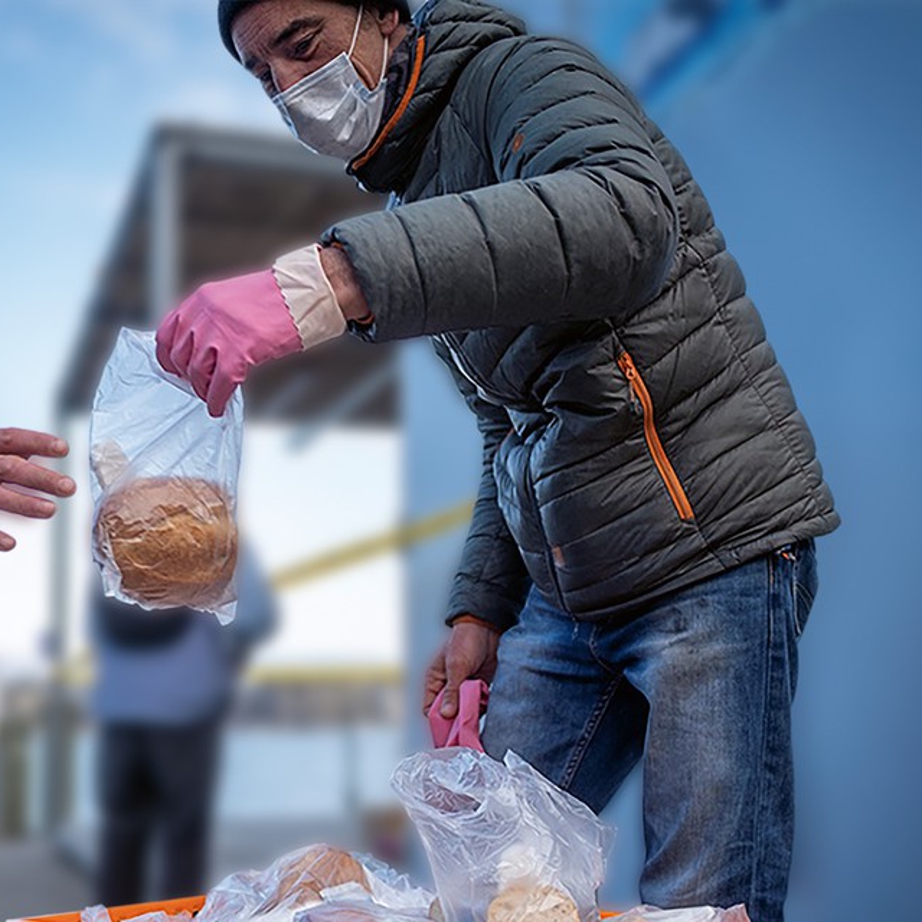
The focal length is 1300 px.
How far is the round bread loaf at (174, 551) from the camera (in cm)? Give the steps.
Edge pixels: (95, 543), (238, 543)
Real span: about 11.0 cm
Apparent span = 238 - 95 = 143 px
Depth = focal length * real span / apparent span = 1300 * 11.0 / 143 = 100.0 cm
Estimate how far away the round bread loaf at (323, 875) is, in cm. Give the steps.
Edge pixels: (266, 906), (368, 879)
Real span: about 8.3 cm
Apparent span = sqrt((368 - 266)^2 + (906 - 879)^2) = 106 px
Depth = focal length * real span / apparent span = 1300 * 8.3 / 106 = 101.8 cm
